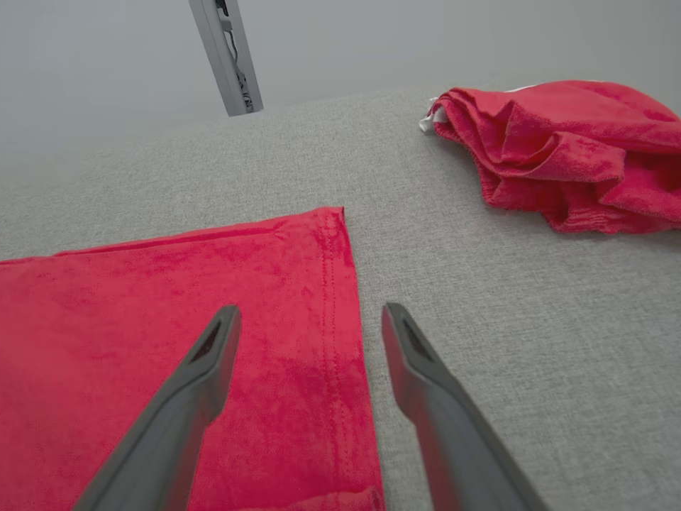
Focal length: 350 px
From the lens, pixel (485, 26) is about 55.8 centimeters away.
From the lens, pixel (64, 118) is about 56.3 centimeters away.
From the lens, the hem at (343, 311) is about 17.2 centimeters away.
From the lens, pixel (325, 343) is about 16.1 centimeters away.
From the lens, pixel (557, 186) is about 18.1 centimeters away.
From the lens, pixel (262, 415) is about 14.3 centimeters away.
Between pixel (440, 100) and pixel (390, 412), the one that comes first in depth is pixel (390, 412).
